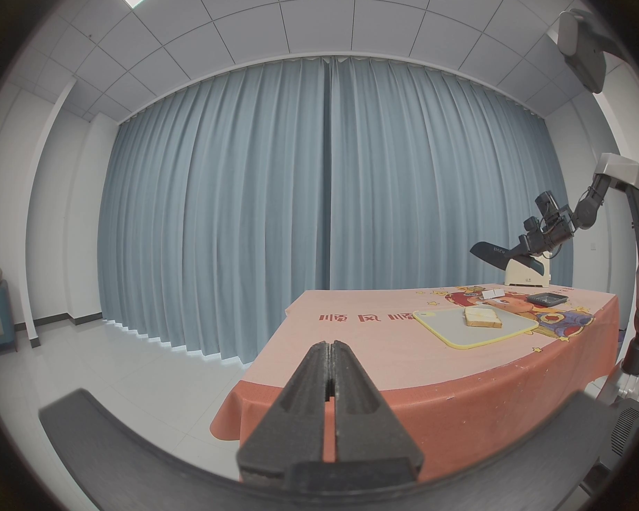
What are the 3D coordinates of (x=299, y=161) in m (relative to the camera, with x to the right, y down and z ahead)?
(-0.143, -0.676, 1.194)

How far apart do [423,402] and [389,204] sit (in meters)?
1.184

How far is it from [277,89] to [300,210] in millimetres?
1131

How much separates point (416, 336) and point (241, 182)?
1.374 m

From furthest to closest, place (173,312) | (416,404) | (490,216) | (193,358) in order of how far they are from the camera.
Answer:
(173,312), (193,358), (490,216), (416,404)

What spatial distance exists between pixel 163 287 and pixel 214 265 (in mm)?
622

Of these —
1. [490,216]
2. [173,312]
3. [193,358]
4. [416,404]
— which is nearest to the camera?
[416,404]

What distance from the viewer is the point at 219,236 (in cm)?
125.5

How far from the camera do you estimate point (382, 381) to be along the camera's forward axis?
0.603 feet

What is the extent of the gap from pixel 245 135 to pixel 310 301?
139.0 centimetres

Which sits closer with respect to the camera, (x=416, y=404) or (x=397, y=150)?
(x=416, y=404)

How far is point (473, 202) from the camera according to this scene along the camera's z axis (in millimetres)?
1099

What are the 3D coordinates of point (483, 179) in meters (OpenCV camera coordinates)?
(1.333, -0.622, 1.065)

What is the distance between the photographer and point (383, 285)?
3.925ft

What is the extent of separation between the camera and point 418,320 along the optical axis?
0.362 meters

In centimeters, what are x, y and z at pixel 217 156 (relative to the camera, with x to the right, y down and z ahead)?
(-83.8, -80.1, 123.8)

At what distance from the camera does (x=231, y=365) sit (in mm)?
1185

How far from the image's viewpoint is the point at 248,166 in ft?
3.983

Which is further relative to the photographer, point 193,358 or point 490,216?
point 193,358

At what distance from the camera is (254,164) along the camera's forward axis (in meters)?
1.228

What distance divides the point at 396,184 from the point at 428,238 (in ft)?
1.452

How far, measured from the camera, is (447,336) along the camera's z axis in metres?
0.265
